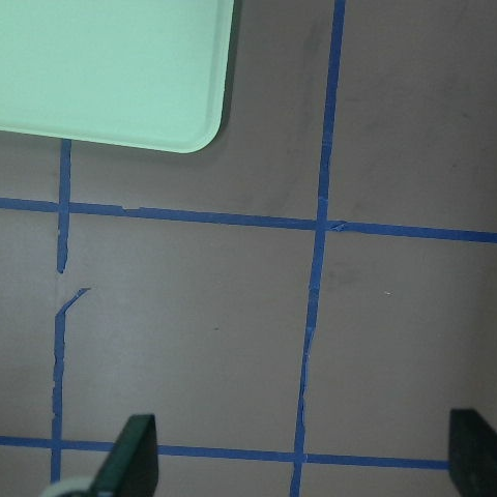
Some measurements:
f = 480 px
The distance from the fingertips to the pale green tray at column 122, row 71 is thirty-eight centimetres.
